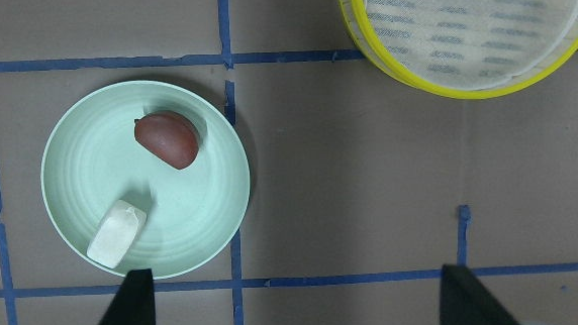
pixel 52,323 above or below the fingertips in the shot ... below
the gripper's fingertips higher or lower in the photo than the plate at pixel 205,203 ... lower
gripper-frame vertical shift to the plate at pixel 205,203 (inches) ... 2.8 down
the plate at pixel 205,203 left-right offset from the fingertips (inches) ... 2.7 left
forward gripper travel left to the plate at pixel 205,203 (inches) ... 12.4
